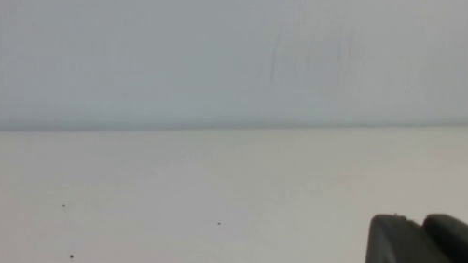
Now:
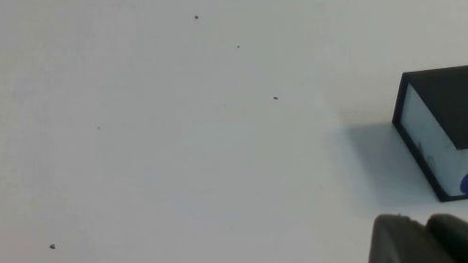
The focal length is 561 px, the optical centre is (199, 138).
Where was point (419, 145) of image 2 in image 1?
out of view
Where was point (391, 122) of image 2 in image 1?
out of view
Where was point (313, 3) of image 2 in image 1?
[187, 255]
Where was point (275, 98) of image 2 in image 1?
out of view
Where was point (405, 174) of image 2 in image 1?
out of view
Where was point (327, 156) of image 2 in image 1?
out of view
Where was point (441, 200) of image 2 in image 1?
out of view
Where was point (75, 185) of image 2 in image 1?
out of view
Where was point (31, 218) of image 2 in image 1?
out of view
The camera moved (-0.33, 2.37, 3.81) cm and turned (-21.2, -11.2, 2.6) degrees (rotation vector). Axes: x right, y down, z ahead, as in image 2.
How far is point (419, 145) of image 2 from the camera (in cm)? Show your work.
Same point in image 1: out of view, so can't triangulate
Depth ≈ 30.0 cm
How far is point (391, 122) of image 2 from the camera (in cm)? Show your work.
Same point in image 1: out of view, so can't triangulate
Depth ≈ 33.1 cm
